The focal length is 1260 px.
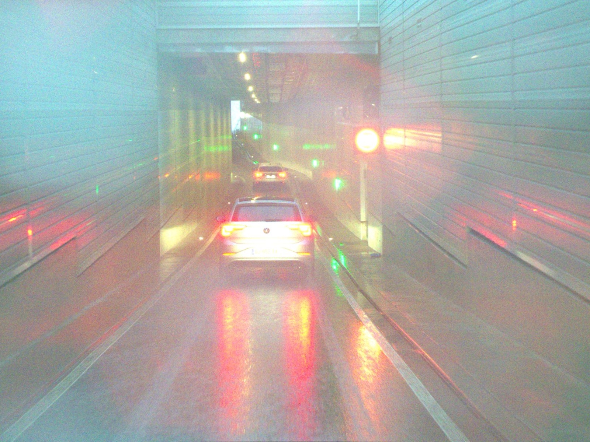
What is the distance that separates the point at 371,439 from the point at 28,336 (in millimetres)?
4563

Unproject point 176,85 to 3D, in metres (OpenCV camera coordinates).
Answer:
(-2.78, -3.16, 29.66)

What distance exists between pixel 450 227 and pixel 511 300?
4.76 metres

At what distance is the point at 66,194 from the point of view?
47.2 ft

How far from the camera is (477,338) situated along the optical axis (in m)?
13.8

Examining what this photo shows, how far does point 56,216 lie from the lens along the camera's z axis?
45.0 feet

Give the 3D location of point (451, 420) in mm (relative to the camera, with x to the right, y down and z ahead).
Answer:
(1120, 1423, 9058)

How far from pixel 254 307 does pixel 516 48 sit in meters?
9.33

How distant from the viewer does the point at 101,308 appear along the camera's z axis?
16.8 metres

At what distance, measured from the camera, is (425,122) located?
68.3 ft

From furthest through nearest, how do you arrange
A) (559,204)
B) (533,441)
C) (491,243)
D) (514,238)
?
(491,243), (514,238), (559,204), (533,441)

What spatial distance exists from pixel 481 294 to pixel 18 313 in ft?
20.6

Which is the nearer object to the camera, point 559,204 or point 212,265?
point 559,204

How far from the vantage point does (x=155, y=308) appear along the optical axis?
17486 millimetres

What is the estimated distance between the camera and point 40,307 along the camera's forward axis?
12729mm

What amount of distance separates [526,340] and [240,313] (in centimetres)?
914

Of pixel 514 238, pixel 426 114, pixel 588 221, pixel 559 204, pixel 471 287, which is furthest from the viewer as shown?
pixel 426 114

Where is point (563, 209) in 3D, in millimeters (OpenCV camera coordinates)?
(2310, -99, 10895)

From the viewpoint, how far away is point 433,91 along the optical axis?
772 inches

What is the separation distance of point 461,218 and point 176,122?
1381 centimetres

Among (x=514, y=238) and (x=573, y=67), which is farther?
(x=514, y=238)

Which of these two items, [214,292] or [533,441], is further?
[214,292]

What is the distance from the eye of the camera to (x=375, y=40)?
27399 millimetres
